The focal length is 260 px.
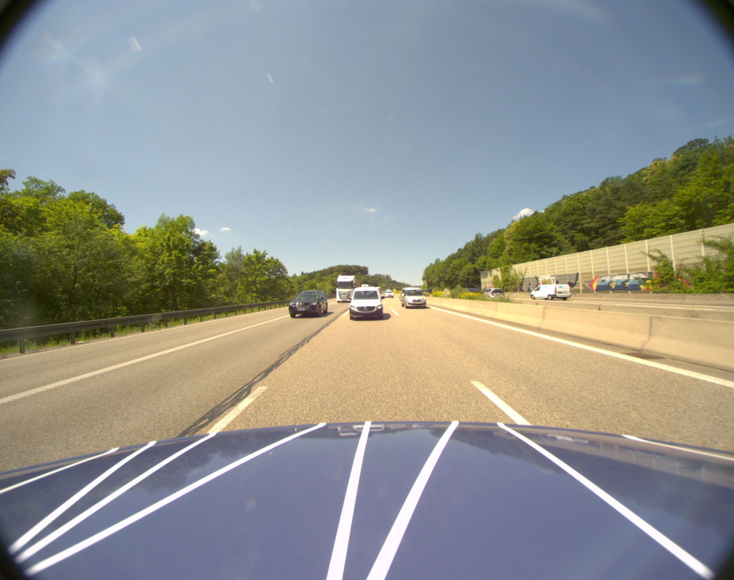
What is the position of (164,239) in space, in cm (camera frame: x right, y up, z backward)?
(-1858, 484, -2344)

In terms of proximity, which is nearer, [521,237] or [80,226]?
[80,226]

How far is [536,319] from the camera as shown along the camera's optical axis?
9632 millimetres

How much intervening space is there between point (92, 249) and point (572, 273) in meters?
47.1

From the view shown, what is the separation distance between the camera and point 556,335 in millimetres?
8338

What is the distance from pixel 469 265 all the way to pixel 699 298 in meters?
59.5

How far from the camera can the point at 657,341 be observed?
18.1 feet

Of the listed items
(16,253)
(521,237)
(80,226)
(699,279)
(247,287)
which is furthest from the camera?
(521,237)

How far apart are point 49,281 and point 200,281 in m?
9.34

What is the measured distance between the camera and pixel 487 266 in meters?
58.1

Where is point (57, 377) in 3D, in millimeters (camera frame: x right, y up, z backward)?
(-6648, -1797, -5502)

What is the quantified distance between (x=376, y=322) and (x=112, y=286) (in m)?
16.3

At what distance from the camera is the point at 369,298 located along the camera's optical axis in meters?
16.8

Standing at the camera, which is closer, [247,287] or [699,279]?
[699,279]

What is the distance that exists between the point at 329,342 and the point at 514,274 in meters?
48.5

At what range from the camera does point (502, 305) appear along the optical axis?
13.7 m

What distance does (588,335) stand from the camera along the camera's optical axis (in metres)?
7.25

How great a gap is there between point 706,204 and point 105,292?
54.3 metres

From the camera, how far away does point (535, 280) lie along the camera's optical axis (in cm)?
4156

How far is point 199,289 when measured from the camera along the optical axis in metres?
24.0

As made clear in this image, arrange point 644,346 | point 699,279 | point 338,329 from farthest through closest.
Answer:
point 699,279, point 338,329, point 644,346

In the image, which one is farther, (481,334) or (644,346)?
(481,334)

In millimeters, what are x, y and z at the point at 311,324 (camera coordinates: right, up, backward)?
(-2917, -1624, -13094)
